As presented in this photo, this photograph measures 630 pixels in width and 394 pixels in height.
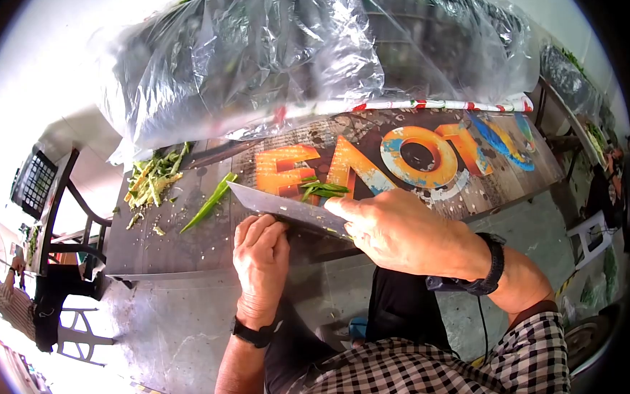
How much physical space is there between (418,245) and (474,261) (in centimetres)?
5.9

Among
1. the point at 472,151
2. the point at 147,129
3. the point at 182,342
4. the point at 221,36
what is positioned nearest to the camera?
the point at 221,36

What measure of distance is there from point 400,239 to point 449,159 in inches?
11.05

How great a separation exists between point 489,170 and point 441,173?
0.127 metres

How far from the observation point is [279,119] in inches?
14.70

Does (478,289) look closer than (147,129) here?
Yes

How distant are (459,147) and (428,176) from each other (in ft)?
0.400

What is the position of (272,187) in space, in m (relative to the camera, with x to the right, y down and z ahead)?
(-0.068, -0.016, 0.353)

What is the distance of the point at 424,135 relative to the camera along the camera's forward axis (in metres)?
0.383

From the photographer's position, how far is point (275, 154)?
1.272 ft

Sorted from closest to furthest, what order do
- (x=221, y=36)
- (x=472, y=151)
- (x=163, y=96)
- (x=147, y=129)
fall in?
(x=221, y=36) < (x=163, y=96) < (x=147, y=129) < (x=472, y=151)

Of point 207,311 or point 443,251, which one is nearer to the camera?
point 443,251

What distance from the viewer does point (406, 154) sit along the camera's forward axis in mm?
366

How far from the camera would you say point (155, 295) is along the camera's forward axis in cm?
96.5

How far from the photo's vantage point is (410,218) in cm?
17.2

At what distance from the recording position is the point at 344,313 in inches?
34.71

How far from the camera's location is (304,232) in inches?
12.21

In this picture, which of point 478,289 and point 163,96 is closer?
point 478,289

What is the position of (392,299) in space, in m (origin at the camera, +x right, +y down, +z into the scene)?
(0.185, 0.239, 0.457)

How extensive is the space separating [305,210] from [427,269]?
0.142 metres

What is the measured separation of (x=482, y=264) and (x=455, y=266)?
3.1 centimetres

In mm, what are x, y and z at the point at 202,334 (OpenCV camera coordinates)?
(-566, 700, 856)

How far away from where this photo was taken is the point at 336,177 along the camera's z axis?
35.3 centimetres
